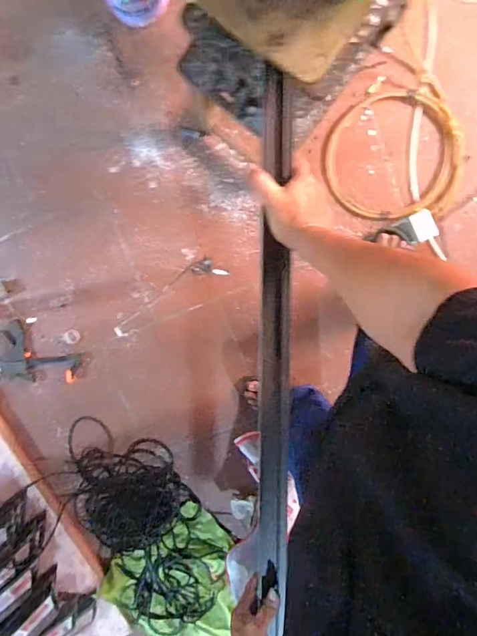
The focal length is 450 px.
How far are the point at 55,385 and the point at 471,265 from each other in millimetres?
1302

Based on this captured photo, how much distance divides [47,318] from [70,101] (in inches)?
25.06

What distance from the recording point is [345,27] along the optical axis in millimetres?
506

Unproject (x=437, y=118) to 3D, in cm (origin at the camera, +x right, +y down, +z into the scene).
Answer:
(53.5, -53.6, 120.1)

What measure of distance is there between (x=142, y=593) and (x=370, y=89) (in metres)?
1.67

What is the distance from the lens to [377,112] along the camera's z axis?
4.035ft

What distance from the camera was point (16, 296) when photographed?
133.9 cm

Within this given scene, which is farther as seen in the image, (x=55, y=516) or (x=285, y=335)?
(x=55, y=516)

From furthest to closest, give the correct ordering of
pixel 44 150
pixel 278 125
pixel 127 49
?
pixel 44 150 → pixel 127 49 → pixel 278 125

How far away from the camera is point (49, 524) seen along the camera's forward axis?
137.6cm

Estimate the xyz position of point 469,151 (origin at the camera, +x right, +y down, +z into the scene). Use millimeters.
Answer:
(652, -469, 1261)

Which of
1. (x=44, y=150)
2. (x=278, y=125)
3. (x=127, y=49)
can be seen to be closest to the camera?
(x=278, y=125)

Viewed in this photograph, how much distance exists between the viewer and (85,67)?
1248mm

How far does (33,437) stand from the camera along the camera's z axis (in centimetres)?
139.2

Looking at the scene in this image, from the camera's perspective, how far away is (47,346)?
1355 millimetres

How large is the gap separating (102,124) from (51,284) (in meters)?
0.49

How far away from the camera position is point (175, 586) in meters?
1.45

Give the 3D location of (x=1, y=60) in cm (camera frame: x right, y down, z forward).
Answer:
(-68.1, -73.8, 128.0)

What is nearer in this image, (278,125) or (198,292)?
(278,125)

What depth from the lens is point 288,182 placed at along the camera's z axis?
0.57 meters

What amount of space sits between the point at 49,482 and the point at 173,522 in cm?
41.0

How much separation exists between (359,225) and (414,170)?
210 mm

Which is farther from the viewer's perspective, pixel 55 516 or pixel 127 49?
pixel 55 516
